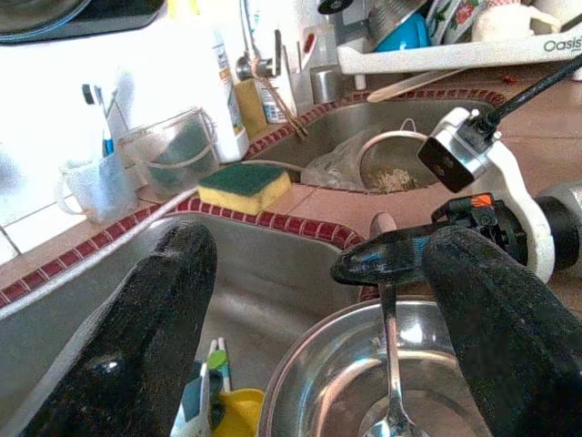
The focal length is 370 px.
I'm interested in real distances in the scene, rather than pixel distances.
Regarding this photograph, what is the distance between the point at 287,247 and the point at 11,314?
27.9 centimetres

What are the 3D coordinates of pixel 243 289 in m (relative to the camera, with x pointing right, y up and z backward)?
(-0.067, -0.095, -0.479)

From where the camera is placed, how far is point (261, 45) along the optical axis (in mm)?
641

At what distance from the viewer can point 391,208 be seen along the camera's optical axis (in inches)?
14.28

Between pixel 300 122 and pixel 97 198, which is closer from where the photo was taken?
pixel 97 198

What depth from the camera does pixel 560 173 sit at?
13.94 inches

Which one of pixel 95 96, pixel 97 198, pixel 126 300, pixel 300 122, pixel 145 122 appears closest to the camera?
pixel 126 300

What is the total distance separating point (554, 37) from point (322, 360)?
24.63 inches

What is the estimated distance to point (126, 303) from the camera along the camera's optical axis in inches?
2.54

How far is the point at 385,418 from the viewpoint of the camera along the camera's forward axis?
19.3 cm

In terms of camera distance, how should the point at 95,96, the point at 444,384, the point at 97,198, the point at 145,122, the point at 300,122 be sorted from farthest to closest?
the point at 300,122 > the point at 145,122 > the point at 97,198 > the point at 95,96 > the point at 444,384

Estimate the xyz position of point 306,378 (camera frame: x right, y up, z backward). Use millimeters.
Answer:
(7, -90, -203)

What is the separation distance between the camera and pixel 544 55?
1.889ft

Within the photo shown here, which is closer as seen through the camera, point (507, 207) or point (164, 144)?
point (507, 207)

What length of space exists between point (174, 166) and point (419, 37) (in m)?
0.598

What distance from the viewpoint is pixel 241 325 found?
471mm

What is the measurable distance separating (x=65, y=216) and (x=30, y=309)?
0.454ft

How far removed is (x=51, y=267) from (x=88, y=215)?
0.261ft

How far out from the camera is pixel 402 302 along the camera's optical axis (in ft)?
0.713

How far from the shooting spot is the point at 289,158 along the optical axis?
0.671 m

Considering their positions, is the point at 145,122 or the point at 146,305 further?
the point at 145,122

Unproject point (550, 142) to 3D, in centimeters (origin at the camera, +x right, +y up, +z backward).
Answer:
(29.1, 8.4, -41.5)

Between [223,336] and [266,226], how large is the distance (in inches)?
6.56
